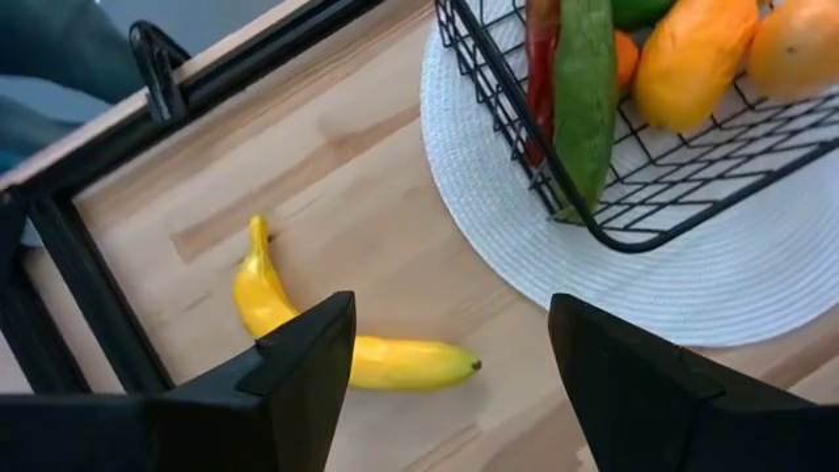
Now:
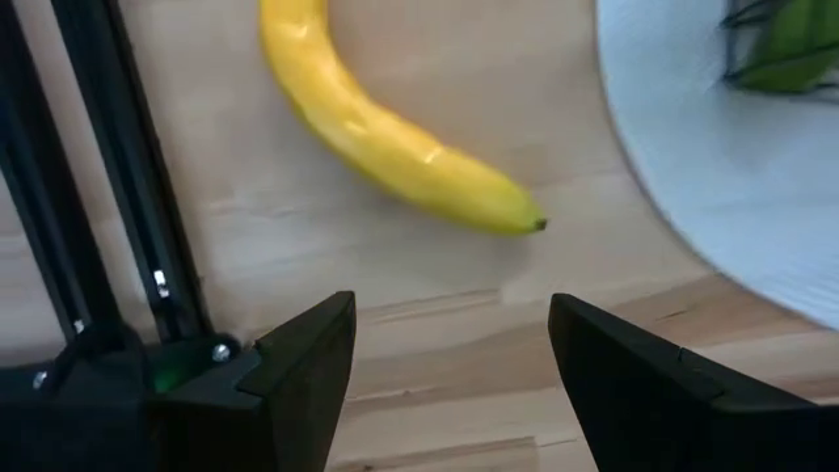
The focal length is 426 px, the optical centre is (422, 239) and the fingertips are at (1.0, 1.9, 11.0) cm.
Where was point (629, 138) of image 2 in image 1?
[510, 279]
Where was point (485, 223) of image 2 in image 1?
[437, 383]
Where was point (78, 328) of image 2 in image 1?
out of view
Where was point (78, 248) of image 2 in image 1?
out of view
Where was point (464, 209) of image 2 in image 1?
[418, 380]
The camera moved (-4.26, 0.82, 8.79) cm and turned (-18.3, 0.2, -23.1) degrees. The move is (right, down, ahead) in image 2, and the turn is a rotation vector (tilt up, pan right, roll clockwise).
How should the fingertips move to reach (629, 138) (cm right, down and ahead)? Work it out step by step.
Match in image 1: (510, 279)
Lens distortion: small
Without the rotation = (510, 279) rotated by (18.3, -0.2, 23.1) degrees = (514, 177)
Parallax in x = 514 - 629 = -115 px
Pixels from centre = 514 - 422 = 92 px
Depth = (focal length * move right - pixels from centre * move ahead) / parallax = (426 * (-4.26) - 92 * 8.79) / (-115) = (-1814.76 - 808.68) / (-115) = -2623.44 / (-115) = 22.8 cm
Right of the camera: about 11.2 cm
Down from the camera: about -5.5 cm
Offset = (right, down, depth) - fingertips = (11.2, -5.5, 22.8) - (1.0, 1.9, 11.0) = (10.2, -7.4, 11.8) cm
Between the fingers? no
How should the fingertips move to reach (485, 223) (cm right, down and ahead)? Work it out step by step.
Match in image 1: (437, 383)
Lens distortion: small
Without the rotation = (437, 383) rotated by (18.3, -0.2, 23.1) degrees = (406, 240)
Parallax in x = 406 - 485 = -79 px
Pixels from centre = 406 - 422 = -16 px
Depth = (focal length * move right - pixels from centre * move ahead) / parallax = (426 * (-4.26) - (-16) * 8.79) / (-79) = (-1814.76 - (-140.64)) / (-79) = -1674.12 / (-79) = 21.2 cm
Right of the camera = (x - centre x) * depth / focal length = (485 - 422) * 21.2 / 426 = 3.1 cm
Down from the camera = (y - centre y) * depth / focal length = (223 - 239) * 21.2 / 426 = -0.8 cm
Offset = (right, down, depth) - fingertips = (3.1, -0.8, 21.2) - (1.0, 1.9, 11.0) = (2.1, -2.7, 10.2) cm
Between the fingers? no
